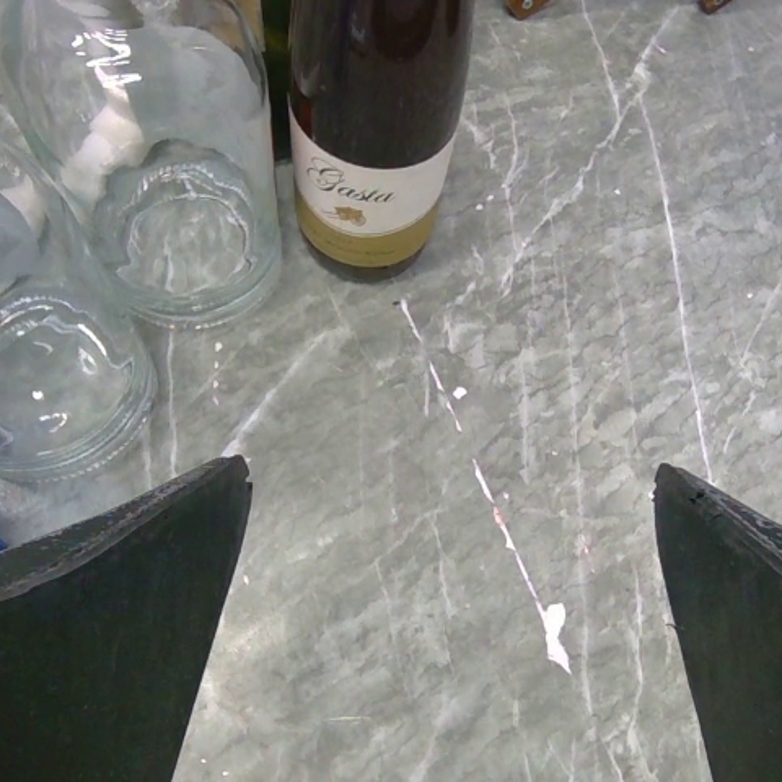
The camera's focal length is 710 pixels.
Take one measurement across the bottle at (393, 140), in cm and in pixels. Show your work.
Physical size ≈ 6.9 cm
Opposite edges: (292, 140), (452, 140)
Apparent size = 452 - 292 = 160 px
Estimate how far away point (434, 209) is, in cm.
36.0
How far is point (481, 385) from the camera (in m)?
0.387
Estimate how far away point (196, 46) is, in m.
0.253
